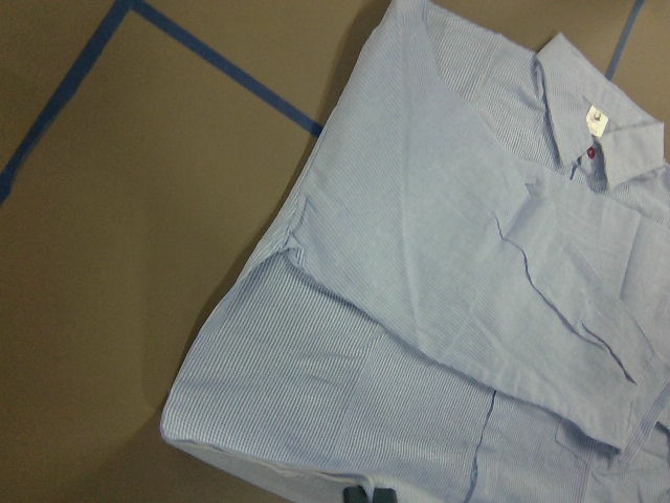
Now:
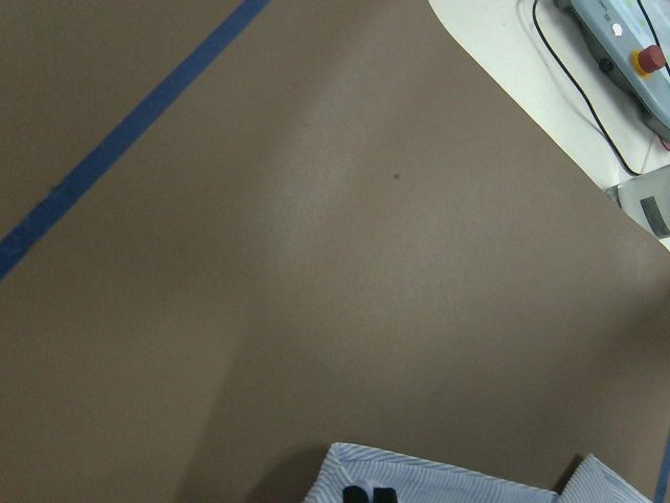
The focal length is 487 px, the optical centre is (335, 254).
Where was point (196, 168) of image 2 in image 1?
out of view
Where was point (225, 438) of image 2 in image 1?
[338, 27]
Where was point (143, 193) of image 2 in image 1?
out of view
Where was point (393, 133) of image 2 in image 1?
out of view
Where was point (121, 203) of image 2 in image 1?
out of view
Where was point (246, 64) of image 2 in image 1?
out of view
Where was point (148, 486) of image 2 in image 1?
[304, 44]
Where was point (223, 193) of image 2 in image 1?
out of view
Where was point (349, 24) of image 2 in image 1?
out of view
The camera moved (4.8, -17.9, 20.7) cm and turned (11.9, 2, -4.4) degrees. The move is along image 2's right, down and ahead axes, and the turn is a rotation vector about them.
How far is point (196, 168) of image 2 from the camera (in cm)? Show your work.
Same point in image 1: out of view, so can't triangulate
Estimated depth ≈ 23.5 cm
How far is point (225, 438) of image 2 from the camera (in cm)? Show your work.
Same point in image 1: (338, 27)
Lens distortion: small
With the camera's turn undone = (338, 27) rotated by (-11.9, -2, 4.4) degrees = (334, 141)
Disparity in y = 141 − 438 = -297 px
Pixels from centre = 141 − 254 = -113 px
Depth = (focal length × move down − pixels from centre × move ahead) ÷ disparity = (487 × (-17.9) − (-113) × 20.7) ÷ (-297) = (-8717.3 − (-2339.1)) ÷ (-297) = -6378.2 ÷ (-297) = 21.5 cm
